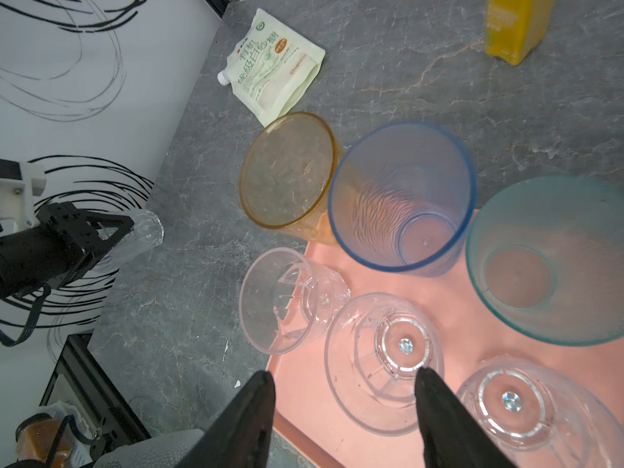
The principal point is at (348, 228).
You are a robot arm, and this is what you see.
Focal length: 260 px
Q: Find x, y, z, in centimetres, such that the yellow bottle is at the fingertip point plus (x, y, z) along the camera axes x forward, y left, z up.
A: (13.6, -15.4, 22.4)
